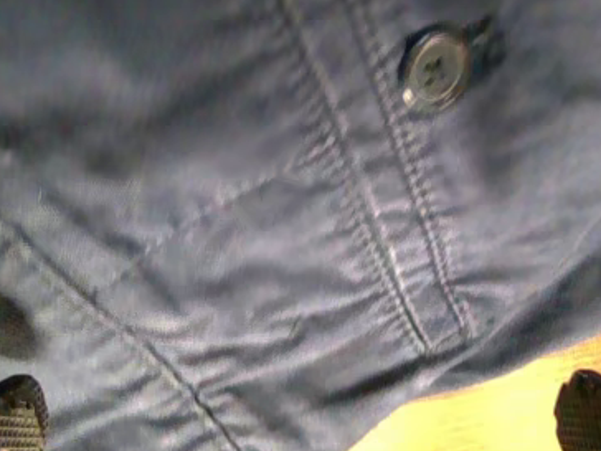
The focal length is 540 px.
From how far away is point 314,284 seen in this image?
0.399 ft

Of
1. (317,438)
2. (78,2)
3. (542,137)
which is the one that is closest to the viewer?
(78,2)

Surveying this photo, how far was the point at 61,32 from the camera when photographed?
0.078 m

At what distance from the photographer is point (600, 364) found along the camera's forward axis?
0.220 m

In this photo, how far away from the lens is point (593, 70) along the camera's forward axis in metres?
0.112

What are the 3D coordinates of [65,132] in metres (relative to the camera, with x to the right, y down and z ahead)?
(-0.038, -0.015, 0.086)

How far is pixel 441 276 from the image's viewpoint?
5.29 inches

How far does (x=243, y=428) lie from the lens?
5.54 inches

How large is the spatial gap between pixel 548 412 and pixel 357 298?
152 millimetres

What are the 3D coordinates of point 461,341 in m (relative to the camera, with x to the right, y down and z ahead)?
(0.044, 0.031, 0.146)

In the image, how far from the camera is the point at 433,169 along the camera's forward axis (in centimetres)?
11.4

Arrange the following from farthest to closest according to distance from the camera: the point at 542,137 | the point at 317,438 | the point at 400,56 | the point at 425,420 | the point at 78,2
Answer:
the point at 425,420 → the point at 317,438 → the point at 542,137 → the point at 400,56 → the point at 78,2

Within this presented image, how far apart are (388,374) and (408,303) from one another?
2.2cm

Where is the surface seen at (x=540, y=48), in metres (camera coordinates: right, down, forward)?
(0.049, -0.036, 0.108)

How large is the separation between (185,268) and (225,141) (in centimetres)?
2.8

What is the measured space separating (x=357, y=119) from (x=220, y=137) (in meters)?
0.027

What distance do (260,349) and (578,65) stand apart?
9.4 centimetres

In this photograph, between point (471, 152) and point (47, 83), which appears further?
point (471, 152)

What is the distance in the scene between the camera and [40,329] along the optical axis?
10.3 centimetres

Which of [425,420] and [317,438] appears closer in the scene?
[317,438]

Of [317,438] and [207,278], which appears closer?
[207,278]

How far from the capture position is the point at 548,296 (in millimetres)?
155
